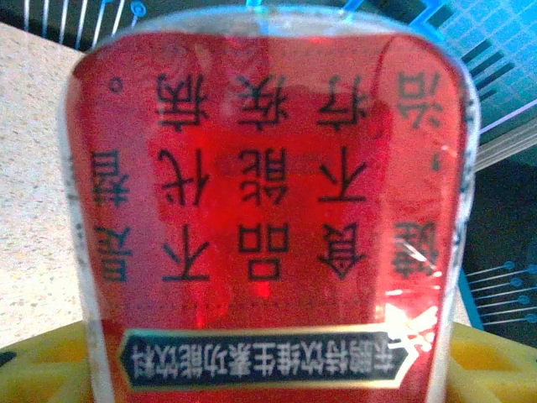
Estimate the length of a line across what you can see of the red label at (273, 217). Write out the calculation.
Real size ≈ 6.7 cm
Edge pixels: (84, 217), (454, 217)
Size in pixels = 454 - 84 = 370 px
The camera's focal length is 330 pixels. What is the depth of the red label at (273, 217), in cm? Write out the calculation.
Distance from the camera = focal length * real size / size in pixels = 330 * 6.7 / 370 = 6.0 cm
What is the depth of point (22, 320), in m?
0.280
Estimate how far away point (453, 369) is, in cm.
7.1
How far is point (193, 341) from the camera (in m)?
0.057
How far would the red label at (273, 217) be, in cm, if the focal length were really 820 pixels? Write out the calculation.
Distance from the camera = focal length * real size / size in pixels = 820 * 6.7 / 370 = 14.8 cm
